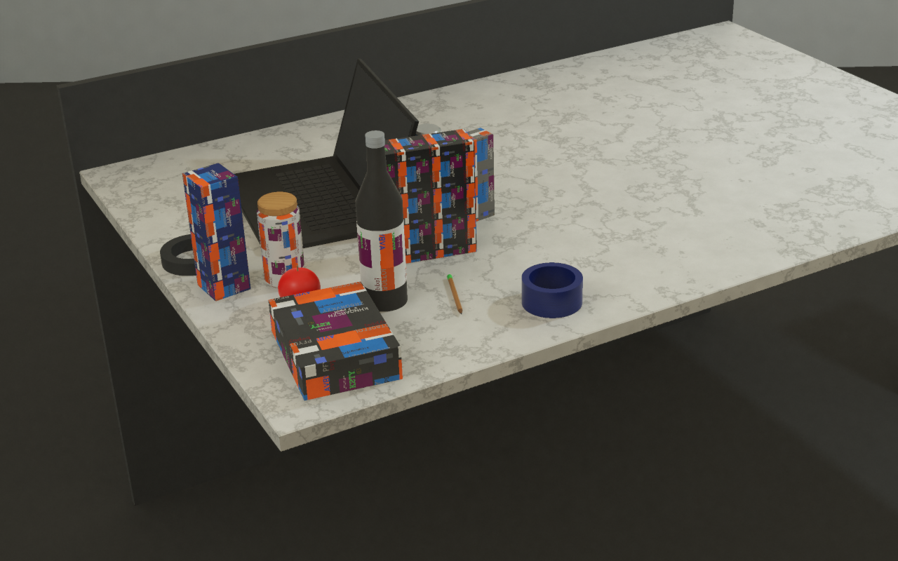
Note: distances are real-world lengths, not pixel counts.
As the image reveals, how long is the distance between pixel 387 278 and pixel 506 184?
0.518m

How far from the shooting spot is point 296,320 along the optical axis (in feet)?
6.996

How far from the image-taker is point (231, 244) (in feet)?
7.485

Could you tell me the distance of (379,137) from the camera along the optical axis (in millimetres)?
2138

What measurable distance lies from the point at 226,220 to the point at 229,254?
0.062m

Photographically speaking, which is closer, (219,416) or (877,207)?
(877,207)

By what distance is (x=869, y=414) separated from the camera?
342.6 centimetres

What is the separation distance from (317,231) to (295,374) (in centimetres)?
47.2

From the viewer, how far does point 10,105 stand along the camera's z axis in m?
5.374

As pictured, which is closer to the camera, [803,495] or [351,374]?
[351,374]

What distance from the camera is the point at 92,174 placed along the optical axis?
9.063 ft

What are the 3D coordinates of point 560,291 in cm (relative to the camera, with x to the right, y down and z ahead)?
(17.9, 1.7, 221.0)

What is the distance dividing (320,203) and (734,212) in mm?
771

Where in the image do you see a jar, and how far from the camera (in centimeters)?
(279,235), 228.3 centimeters

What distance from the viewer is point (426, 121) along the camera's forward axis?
2.947 meters

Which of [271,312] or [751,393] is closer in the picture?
[271,312]

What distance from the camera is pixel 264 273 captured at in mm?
2343

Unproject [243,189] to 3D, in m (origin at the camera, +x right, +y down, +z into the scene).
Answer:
(-0.398, -0.175, 2.655)
